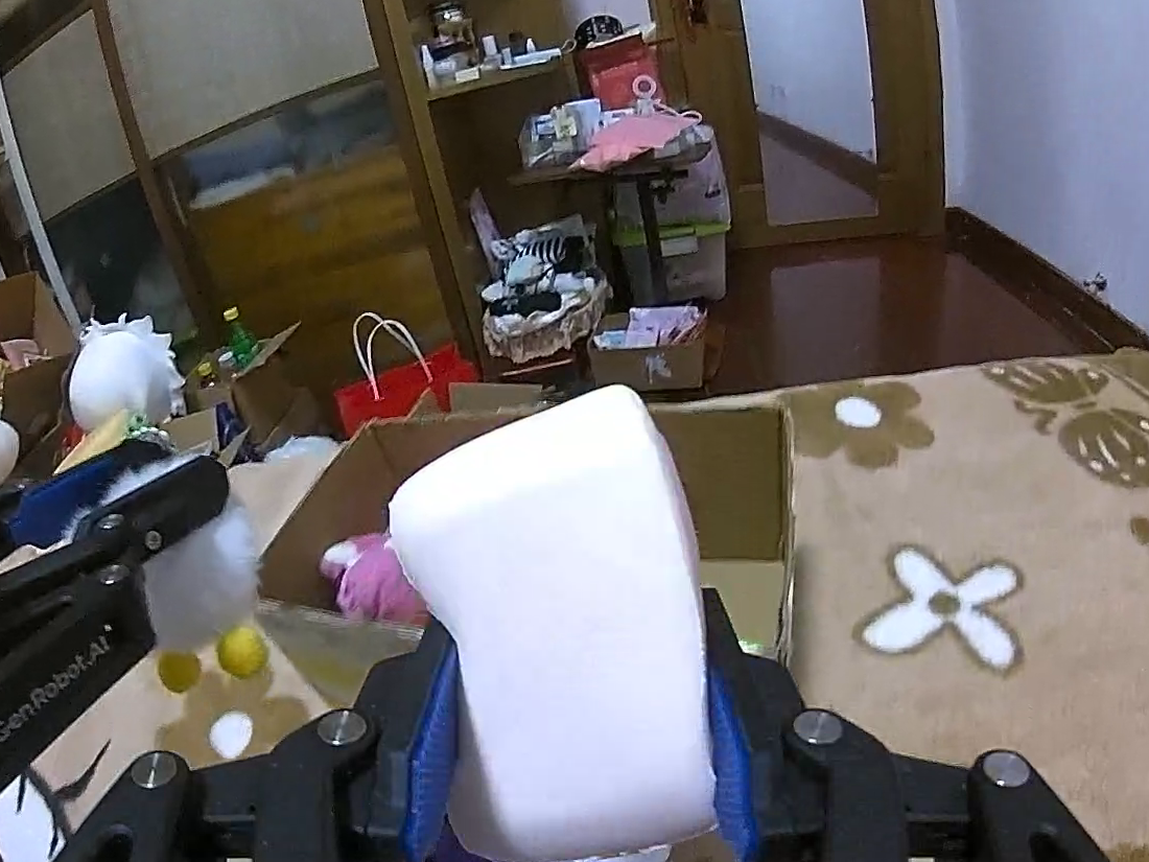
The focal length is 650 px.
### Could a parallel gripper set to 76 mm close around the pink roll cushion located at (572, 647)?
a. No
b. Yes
b

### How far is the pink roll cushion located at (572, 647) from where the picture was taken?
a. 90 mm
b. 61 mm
a

